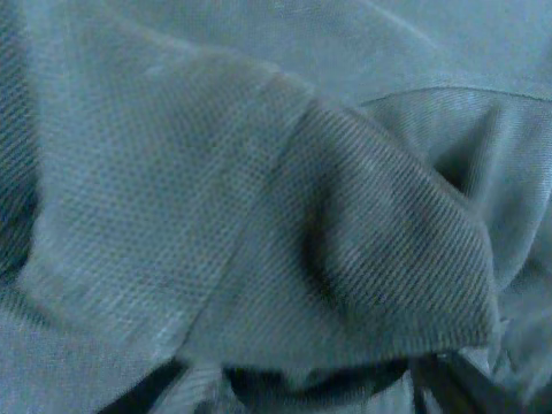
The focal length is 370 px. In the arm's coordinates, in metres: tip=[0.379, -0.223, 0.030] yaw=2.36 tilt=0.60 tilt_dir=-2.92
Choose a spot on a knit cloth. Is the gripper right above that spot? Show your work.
Knit cloth: pixel (334, 230)
Where the gripper would land: (317, 339)
Error right in the picture ≈ -0.001 m
Error up in the picture ≈ 0.028 m
Picture right, in the arm's axes = (cos(yaw), sin(yaw)) = (cos(2.36), sin(2.36)) = (-0.710, 0.704)
Picture up, in the arm's axes = (-sin(yaw), cos(yaw)) = (-0.704, -0.710)
Move = error right · picture right + error up · picture up = -0.001 · (-0.710, 0.704) + 0.028 · (-0.704, -0.710) = (-0.019, -0.021) m
New position = tip + move = (0.379, -0.223) + (-0.019, -0.021) = (0.360, -0.244) m
Length of the move = √((-0.019)² + (-0.021)²) = 0.028 m
Lined up (within 0.02 m)? 0.028 ≥ 0.02, so no
